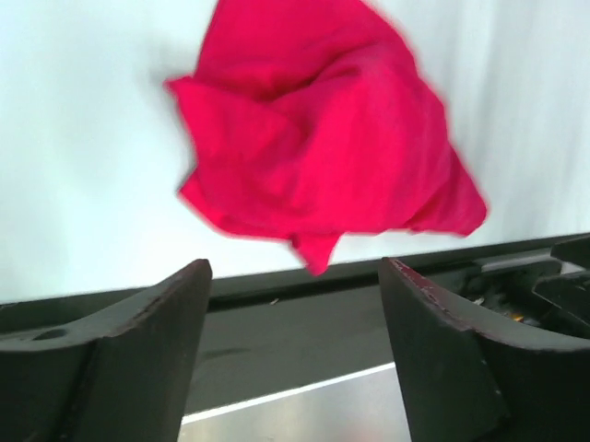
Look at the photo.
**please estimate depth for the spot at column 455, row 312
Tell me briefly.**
Measured from the camera, the spot at column 455, row 312 is 0.087 metres away.

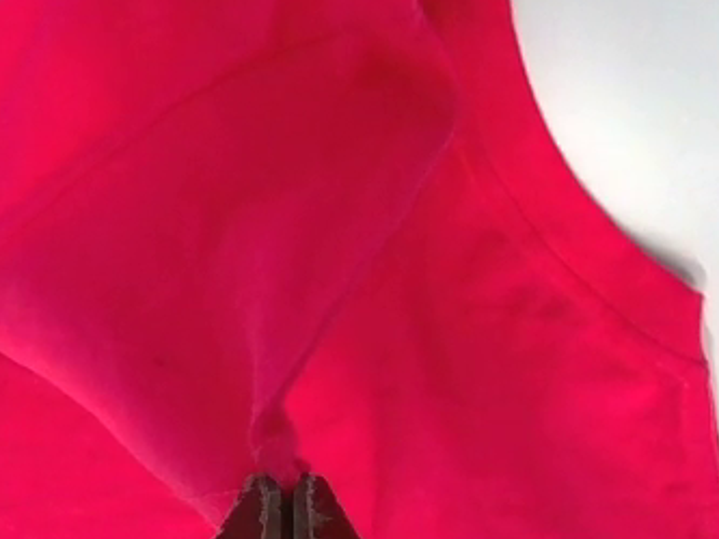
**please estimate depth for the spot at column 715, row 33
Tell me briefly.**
Measured from the camera, the spot at column 715, row 33 is 0.256 metres away.

